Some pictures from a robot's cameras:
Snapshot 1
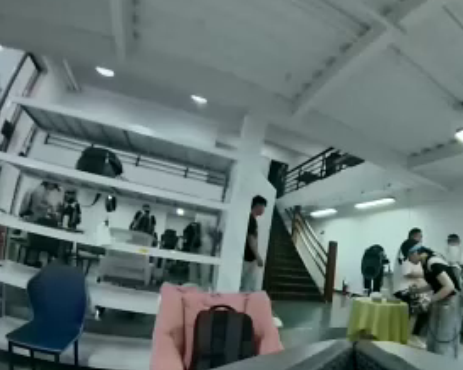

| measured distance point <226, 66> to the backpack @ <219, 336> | 2.53 meters |
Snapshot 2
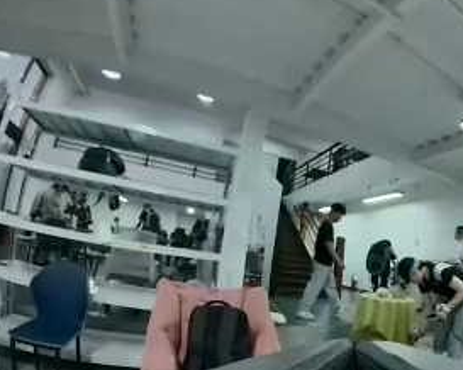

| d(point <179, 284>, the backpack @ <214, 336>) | 0.48 meters |
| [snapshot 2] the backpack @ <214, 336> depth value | 1.13 meters |
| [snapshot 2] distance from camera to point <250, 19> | 2.10 meters |
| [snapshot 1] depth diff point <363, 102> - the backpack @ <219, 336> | 1.42 meters |
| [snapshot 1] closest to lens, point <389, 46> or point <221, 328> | point <221, 328> |
